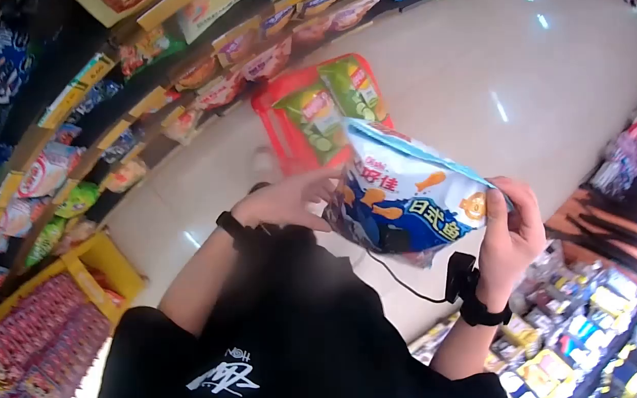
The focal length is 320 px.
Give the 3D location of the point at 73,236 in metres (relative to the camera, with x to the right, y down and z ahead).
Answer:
(-0.918, 0.102, 0.905)

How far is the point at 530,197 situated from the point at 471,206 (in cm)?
6.1

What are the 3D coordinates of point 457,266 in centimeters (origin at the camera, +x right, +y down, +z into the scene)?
(17.1, 8.0, 35.6)

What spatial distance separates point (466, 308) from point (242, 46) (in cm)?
74.9

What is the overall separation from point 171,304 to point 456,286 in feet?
1.176

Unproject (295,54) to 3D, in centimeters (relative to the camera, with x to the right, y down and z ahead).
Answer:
(-8.6, -53.5, 106.9)

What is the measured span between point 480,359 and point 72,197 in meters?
0.964

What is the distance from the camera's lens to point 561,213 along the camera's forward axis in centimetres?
140.0

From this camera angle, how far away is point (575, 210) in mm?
1363

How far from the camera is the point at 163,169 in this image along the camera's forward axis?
1136mm

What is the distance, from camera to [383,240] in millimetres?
345

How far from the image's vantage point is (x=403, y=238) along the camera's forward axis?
0.337m

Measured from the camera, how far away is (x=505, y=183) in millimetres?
267

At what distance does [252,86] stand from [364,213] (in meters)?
0.960

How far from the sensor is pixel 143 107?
0.591 m

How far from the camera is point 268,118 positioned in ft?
3.550

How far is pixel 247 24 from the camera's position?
23.85 inches

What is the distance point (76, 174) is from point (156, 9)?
44.5cm
